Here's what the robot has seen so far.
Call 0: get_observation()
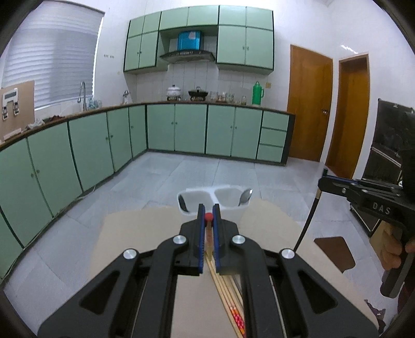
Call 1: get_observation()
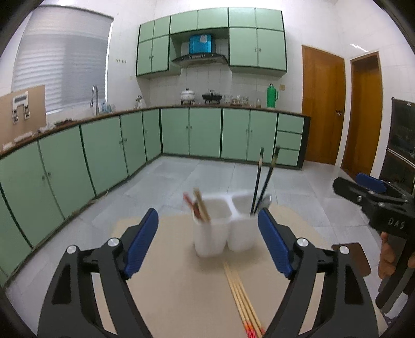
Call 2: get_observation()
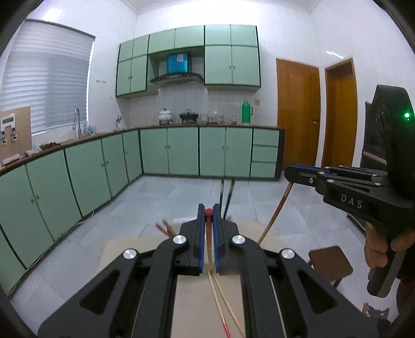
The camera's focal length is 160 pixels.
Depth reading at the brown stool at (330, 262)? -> 0.55 m, roughly.
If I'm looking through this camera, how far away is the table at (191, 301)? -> 0.27 m.
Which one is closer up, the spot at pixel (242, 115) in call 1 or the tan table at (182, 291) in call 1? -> Closer: the tan table at (182, 291) in call 1
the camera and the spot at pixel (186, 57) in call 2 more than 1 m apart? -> yes
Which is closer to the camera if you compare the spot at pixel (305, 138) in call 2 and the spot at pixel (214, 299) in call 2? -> Pretty sure it's the spot at pixel (214, 299) in call 2.
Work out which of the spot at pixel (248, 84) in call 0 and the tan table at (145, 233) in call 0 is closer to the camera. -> The tan table at (145, 233) in call 0 is closest.
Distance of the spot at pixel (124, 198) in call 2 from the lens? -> It's roughly 1.70 m from the lens.
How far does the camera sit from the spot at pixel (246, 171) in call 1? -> It's roughly 1.96 m from the lens.
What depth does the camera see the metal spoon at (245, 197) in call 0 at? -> Depth: 0.34 m.
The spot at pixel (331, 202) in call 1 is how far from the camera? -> That's 1.30 m.
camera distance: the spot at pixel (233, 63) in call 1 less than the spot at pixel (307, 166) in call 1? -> yes
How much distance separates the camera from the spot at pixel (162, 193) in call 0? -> Somewhere near 1.41 m.
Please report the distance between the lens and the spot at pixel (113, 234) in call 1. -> Its depth is about 0.35 m.
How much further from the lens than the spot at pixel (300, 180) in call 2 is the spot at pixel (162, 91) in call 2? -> 2.38 m farther.
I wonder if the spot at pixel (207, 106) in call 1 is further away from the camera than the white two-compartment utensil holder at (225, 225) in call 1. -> yes
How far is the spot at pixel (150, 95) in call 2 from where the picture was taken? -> 2.54 m from the camera.
